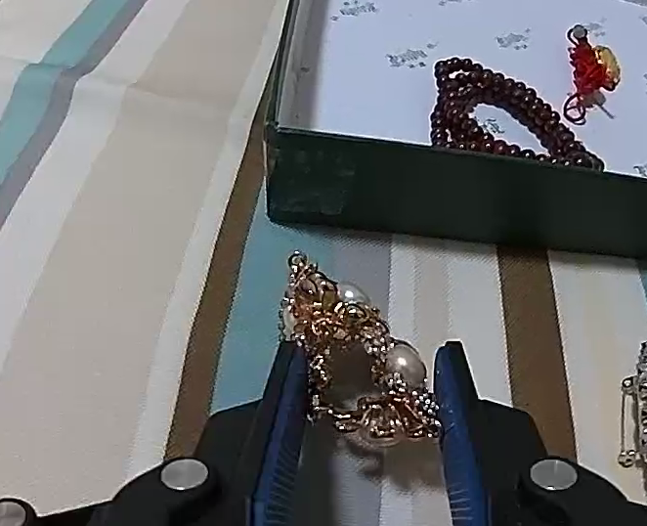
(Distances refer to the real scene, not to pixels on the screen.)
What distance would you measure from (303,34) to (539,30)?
0.119m

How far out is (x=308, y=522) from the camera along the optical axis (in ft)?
0.398

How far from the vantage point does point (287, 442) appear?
0.308 ft

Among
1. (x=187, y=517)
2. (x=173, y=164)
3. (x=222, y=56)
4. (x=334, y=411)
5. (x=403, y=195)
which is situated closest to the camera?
(x=187, y=517)

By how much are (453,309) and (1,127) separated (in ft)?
0.524

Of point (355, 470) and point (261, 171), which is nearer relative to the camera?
point (355, 470)

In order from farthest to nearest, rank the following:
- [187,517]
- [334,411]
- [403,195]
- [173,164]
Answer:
[173,164] → [403,195] → [334,411] → [187,517]

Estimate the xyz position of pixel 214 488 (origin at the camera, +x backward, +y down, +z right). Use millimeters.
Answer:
(-75, 30, -15)

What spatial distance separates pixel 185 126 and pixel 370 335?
10.6cm

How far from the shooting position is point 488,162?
148 mm

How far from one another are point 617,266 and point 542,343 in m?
0.043

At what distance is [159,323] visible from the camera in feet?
0.485

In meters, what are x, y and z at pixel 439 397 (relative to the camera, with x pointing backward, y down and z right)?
(-0.105, 0.024, 0.020)

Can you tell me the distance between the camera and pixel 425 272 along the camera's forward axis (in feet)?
0.545

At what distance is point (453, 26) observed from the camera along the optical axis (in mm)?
252

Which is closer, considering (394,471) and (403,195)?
(394,471)

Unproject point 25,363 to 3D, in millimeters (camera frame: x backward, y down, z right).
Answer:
(-135, 26, -74)

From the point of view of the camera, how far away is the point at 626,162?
20.6 centimetres

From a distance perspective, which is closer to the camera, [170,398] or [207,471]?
[207,471]

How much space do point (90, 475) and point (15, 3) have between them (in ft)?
0.723

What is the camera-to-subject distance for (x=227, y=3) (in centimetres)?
24.5

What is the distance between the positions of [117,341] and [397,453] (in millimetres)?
72

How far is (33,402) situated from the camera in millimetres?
130
